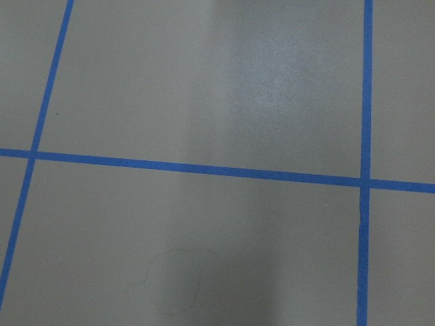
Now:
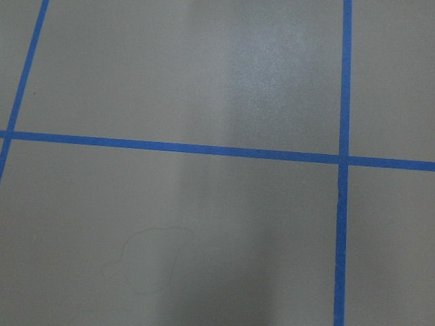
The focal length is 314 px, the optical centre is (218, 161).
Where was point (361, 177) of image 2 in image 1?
[383, 200]
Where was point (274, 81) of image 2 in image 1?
[294, 103]
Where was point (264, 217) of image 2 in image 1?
[287, 240]
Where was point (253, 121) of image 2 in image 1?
[274, 143]
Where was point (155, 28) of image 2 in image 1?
[176, 49]
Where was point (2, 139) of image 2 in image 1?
[26, 159]
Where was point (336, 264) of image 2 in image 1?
[359, 287]
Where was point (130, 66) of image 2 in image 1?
[151, 87]
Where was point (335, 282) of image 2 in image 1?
[357, 306]
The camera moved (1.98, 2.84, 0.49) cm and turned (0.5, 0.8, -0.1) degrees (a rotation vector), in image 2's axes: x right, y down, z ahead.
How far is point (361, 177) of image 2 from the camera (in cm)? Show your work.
Same point in image 1: (383, 200)
Lens distortion: small
Corrected for the turn = (383, 200) rotated by (-0.5, -0.8, 0.1) degrees = (378, 203)
Parallax in y = 203 - 177 = 26 px
Pixels from centre = 203 - 161 = 42 px
Depth = (focal length * move down - pixels from centre * move ahead) / parallax = (314 * 2.84 - 42 * 0.49) / 26 = (891.76 - 20.58) / 26 = 871.18 / 26 = 33.5 cm
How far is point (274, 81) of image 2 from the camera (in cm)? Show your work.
Same point in image 1: (294, 103)
Lens distortion: small
Corrected for the turn = (294, 103) rotated by (-0.5, -0.8, 0.1) degrees = (289, 106)
Parallax in y = 106 - 81 = 25 px
Pixels from centre = 106 - 161 = -55 px
Depth = (focal length * move down - pixels from centre * move ahead) / parallax = (314 * 2.84 - (-55) * 0.49) / 25 = (891.76 - (-26.95)) / 25 = 918.71 / 25 = 36.7 cm
